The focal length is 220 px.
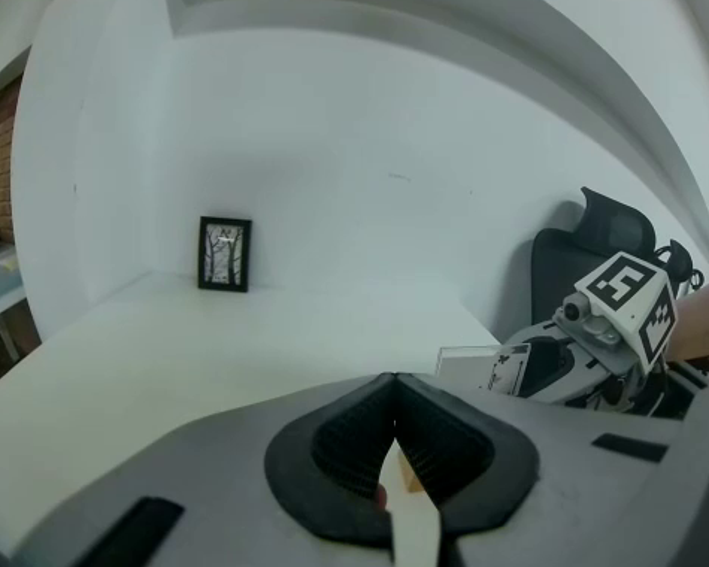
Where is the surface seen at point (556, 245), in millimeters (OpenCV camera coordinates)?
(509, -90, 431)

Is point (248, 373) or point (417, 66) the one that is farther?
point (417, 66)

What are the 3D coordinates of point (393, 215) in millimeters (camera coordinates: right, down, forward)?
(81, -146, 464)

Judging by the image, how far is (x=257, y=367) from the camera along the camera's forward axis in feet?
0.992

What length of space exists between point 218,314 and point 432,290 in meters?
0.463

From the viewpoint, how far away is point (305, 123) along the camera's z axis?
38.7 centimetres

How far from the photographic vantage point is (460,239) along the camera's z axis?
0.488 meters

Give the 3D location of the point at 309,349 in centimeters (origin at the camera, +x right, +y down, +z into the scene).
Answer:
(-7.2, 10.5, 35.6)

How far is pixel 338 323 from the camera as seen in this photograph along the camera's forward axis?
434mm

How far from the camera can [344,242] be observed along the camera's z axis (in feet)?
1.583

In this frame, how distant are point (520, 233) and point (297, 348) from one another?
58.6cm

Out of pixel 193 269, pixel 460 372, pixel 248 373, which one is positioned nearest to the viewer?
pixel 460 372

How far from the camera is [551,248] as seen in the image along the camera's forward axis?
435 millimetres

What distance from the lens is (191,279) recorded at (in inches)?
18.97

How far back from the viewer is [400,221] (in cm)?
46.9

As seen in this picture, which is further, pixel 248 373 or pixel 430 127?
pixel 430 127

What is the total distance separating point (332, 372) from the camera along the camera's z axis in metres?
0.318

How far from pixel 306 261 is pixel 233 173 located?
0.795ft

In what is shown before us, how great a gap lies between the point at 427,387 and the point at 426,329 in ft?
1.227

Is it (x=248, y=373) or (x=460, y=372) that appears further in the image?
(x=248, y=373)

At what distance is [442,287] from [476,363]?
40.2cm

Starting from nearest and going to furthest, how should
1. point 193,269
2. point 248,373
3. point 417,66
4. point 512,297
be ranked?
1. point 248,373
2. point 417,66
3. point 193,269
4. point 512,297

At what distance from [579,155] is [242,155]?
2.905ft
